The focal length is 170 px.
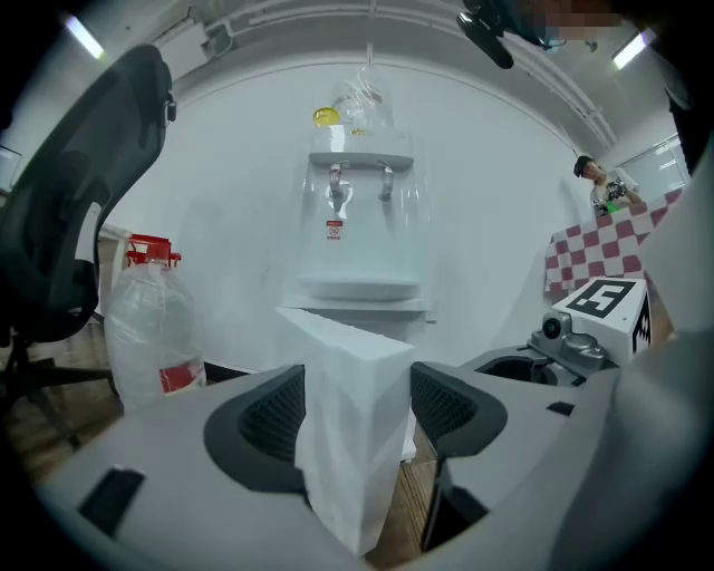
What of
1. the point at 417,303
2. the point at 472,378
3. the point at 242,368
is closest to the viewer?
the point at 472,378

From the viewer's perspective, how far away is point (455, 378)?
6.5 centimetres

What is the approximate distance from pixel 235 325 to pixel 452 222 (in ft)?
3.19

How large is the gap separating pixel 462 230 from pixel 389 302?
0.55m

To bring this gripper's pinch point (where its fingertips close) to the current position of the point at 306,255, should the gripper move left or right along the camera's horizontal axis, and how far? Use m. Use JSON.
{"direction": "left", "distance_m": 0.113}

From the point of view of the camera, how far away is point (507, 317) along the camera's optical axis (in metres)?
0.60

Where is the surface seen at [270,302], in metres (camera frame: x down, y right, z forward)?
(0.069, -0.329, 0.589)

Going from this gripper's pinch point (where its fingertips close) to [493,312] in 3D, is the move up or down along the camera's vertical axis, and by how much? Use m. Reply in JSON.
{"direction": "down", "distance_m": 0.068}

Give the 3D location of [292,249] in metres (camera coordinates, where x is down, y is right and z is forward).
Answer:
(-0.069, -0.127, 0.313)

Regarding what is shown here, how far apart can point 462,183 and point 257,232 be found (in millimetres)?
917

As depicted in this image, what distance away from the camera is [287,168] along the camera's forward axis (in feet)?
2.02

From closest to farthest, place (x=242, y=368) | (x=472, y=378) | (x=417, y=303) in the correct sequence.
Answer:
(x=472, y=378) < (x=417, y=303) < (x=242, y=368)

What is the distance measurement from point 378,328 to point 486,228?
681mm

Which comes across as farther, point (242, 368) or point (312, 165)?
point (242, 368)

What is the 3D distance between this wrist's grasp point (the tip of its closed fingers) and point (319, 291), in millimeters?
205

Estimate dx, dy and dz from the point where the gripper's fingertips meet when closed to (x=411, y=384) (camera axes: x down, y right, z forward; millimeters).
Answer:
(6, 24, -21)

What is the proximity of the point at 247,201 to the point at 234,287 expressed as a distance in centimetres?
37.1

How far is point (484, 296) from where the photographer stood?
0.60m

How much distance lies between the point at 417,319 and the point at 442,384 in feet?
0.99

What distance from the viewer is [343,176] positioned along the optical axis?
34.7 centimetres

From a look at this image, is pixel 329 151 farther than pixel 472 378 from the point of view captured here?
Yes

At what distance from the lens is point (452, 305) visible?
1.964ft

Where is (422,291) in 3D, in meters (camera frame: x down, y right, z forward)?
(0.014, 0.125, 0.315)

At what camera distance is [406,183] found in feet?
1.10

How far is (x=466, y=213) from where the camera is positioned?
619 mm

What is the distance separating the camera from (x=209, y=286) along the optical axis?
1.915 feet

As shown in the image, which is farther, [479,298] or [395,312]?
[479,298]
